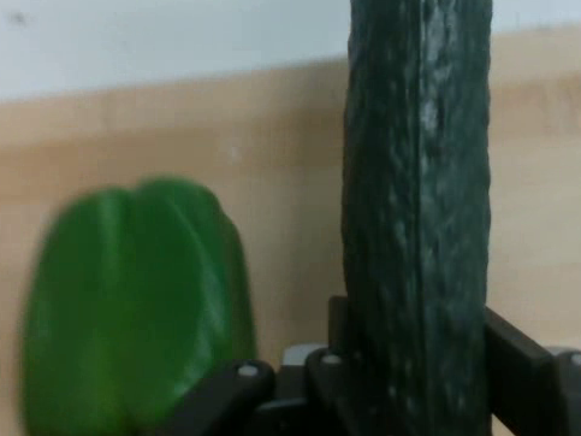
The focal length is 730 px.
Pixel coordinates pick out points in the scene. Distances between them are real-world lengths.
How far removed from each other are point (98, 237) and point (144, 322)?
0.110 feet

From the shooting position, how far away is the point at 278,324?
0.901 ft

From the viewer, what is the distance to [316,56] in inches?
12.15

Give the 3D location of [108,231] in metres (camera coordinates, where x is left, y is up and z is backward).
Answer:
(0.058, -0.004, -0.234)

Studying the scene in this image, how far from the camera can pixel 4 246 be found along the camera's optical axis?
11.52 inches

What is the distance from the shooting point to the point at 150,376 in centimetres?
21.3

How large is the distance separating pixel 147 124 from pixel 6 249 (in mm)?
75

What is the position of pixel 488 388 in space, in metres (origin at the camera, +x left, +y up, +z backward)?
(-0.042, -0.036, -0.156)

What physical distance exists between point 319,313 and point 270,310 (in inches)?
0.74

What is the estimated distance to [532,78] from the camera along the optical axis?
292 mm

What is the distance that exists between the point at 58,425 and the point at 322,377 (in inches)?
4.66

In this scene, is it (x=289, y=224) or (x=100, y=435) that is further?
(x=289, y=224)

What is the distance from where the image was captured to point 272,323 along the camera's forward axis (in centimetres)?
27.5

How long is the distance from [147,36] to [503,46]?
0.151 metres

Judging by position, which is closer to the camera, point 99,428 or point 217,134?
point 99,428

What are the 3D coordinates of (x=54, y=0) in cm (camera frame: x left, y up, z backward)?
(10.5, 9.7, -32.6)

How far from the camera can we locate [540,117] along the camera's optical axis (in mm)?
288

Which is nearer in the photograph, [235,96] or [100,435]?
[100,435]

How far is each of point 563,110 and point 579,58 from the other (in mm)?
24

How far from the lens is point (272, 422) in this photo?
13.5 centimetres

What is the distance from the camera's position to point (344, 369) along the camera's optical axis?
131 mm
